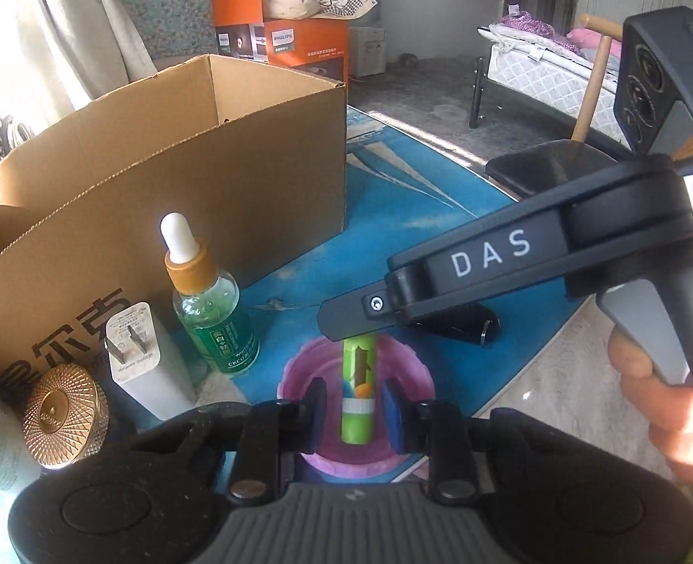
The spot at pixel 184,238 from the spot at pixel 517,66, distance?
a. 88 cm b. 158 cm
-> b.
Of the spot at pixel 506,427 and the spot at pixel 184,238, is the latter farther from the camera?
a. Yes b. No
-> a.
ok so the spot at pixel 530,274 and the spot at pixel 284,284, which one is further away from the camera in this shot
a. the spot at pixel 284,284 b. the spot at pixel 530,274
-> a.
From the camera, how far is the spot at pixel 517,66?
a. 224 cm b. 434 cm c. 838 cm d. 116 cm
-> d.
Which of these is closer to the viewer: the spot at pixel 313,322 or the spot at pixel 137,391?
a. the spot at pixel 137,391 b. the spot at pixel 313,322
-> a.
